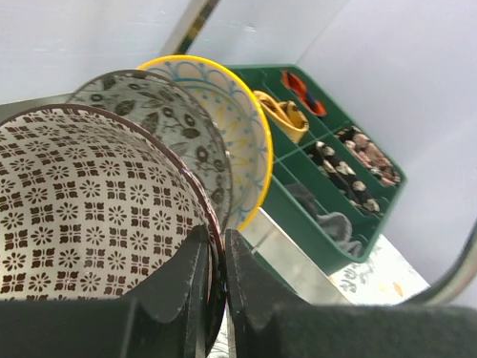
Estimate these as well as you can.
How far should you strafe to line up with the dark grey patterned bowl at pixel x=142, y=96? Left by 0.04 meters.
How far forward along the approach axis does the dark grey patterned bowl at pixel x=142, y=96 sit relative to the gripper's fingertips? 0.10 meters.
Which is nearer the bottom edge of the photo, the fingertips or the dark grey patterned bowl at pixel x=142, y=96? The fingertips.
